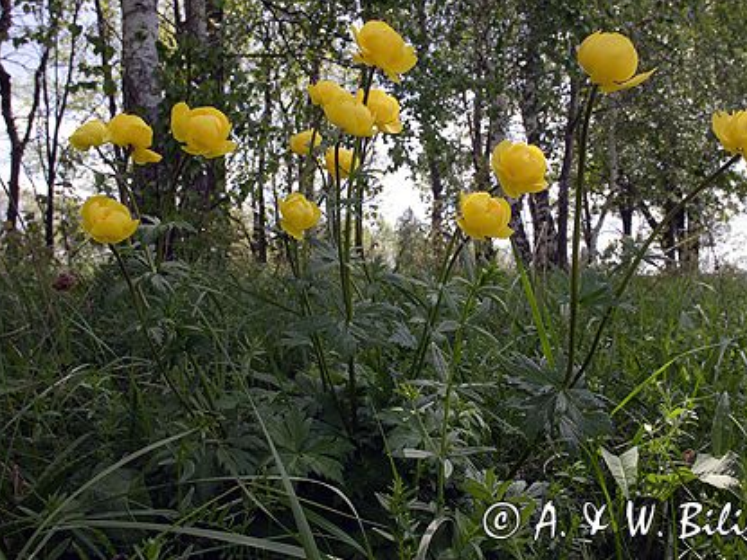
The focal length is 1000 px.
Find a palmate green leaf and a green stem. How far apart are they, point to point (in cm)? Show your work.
Palmate green leaf: at (308, 447), depth ≈ 57.1 cm
Green stem: at (576, 240), depth ≈ 53.7 cm
Gap across the image ≈ 18.8 cm
Depth gap = 57.1 - 53.7 = 3.4 cm
Straight-line distance = sqrt(gap across the image^2 + depth gap^2) = sqrt(18.8^2 + 3.4^2) = 19.1 cm
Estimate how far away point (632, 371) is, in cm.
77.0
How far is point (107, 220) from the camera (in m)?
0.534
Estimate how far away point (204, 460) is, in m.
0.560
